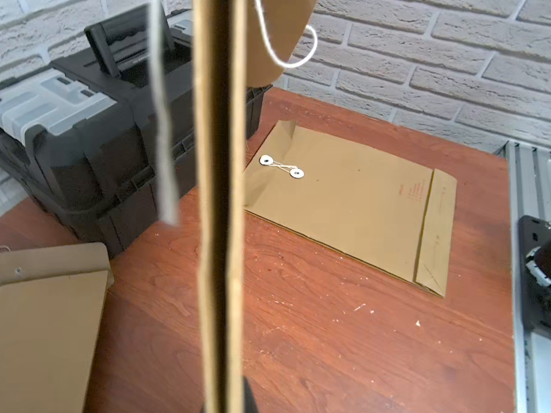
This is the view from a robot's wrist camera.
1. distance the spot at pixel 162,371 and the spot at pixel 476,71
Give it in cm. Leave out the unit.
72
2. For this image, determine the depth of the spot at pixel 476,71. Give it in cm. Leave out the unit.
64
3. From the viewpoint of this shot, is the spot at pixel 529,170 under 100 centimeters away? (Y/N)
Y
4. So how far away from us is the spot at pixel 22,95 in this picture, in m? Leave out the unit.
0.32
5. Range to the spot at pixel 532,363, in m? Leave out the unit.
0.41
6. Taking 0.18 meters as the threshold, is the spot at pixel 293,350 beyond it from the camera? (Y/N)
Y
